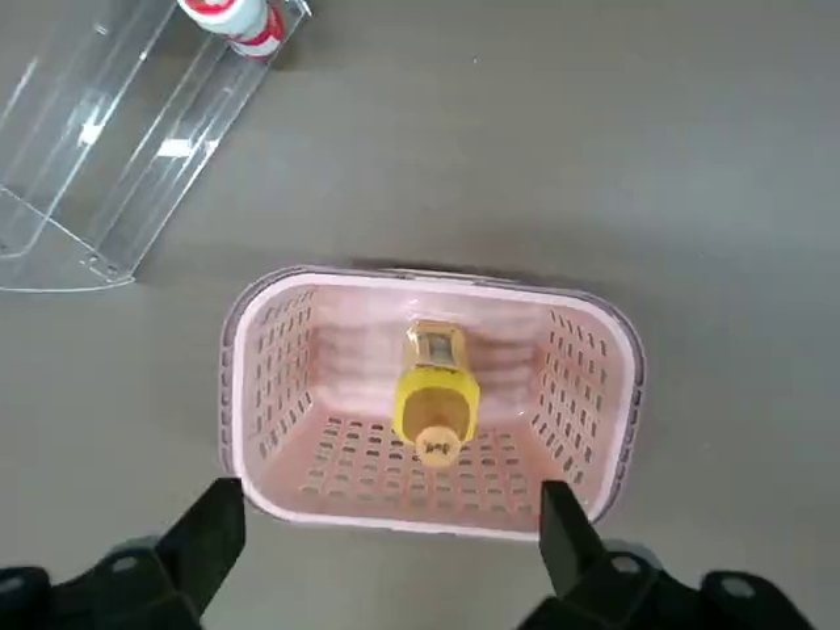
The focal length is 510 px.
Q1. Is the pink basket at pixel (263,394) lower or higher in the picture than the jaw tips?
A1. higher

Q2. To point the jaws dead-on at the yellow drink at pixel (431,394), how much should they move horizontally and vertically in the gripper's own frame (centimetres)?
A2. right 1.1 cm, then down 2.4 cm

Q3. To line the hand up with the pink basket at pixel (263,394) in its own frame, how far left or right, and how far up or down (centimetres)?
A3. left 12.3 cm, then down 3.9 cm

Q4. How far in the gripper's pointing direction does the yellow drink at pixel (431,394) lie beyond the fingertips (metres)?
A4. 0.194 m

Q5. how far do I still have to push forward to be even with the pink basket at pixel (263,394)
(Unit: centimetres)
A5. 24.7 cm

